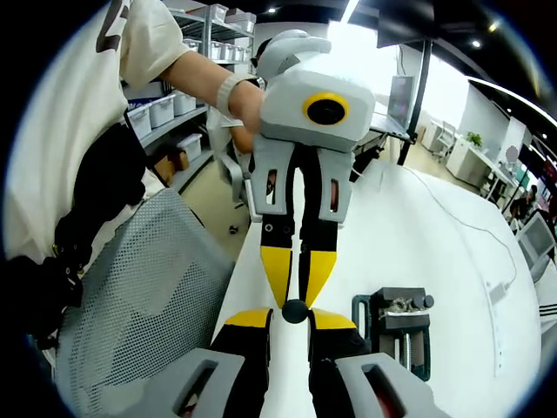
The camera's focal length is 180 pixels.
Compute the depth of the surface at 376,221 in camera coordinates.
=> 36.1 centimeters
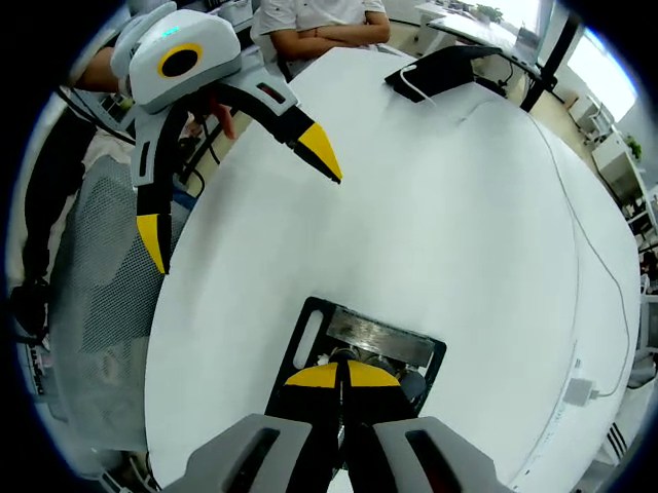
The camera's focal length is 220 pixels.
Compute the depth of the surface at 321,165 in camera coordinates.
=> 15.2 centimeters
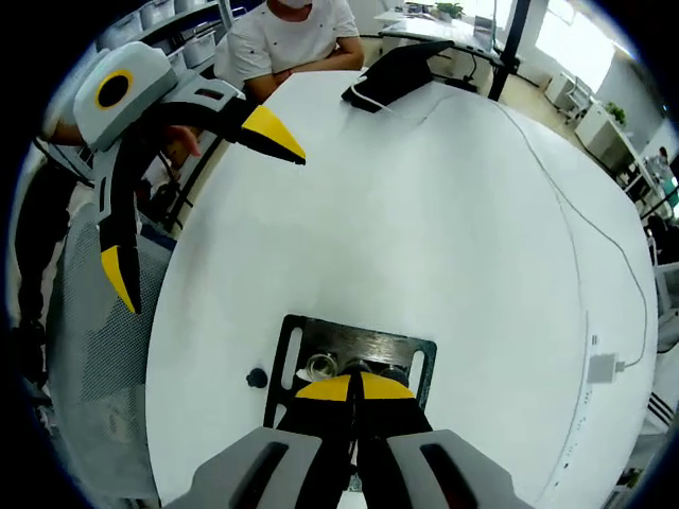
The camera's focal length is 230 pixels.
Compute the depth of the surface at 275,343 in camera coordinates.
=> 18.8 centimeters
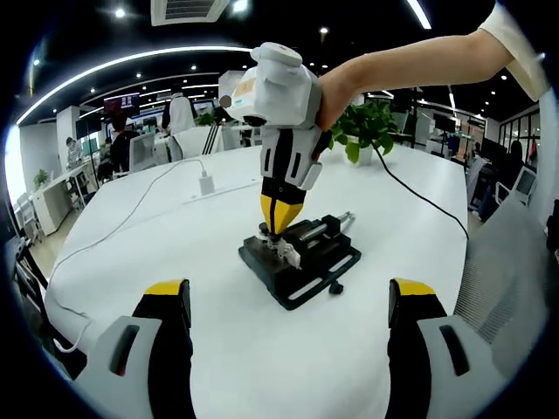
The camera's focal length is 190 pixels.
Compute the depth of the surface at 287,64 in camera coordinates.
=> 11.2 centimeters
